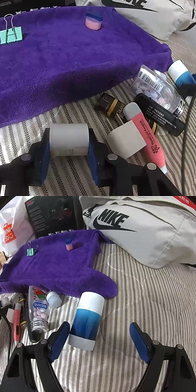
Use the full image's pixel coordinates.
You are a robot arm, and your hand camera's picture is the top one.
Estimate the true distance between the spot at (164, 155) and the small grey cylinder at pixel (69, 139). (Unit: inches) A rough figure will do. Say it as you would aloud.
=> five inches
Can you tell how far the spot at (69, 47) is from the camera (inches)? A rough figure will do. Say it as you would aloud.
=> eight inches
Say the depth of the small grey cylinder at pixel (69, 139). (Unit: inches) A rough figure will do. Say it as you would aloud.
=> four inches
From this vantage point, how far off is the spot at (164, 155) (inches)? A rough figure will do. Say it as you would aloud.
=> five inches
